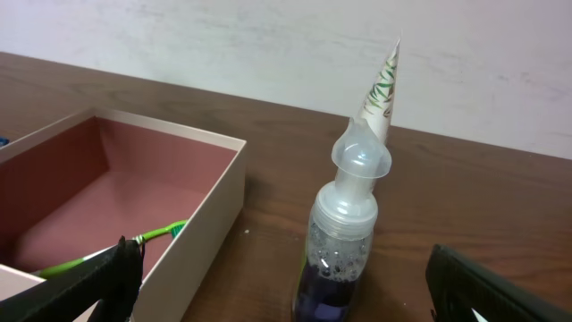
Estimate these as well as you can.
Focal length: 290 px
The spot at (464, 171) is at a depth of 48.3cm.
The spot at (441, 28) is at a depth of 48.5cm.
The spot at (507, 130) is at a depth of 55.4cm.
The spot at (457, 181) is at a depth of 45.8cm.
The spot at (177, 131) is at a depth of 31.6cm.
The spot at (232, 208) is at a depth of 30.9cm.
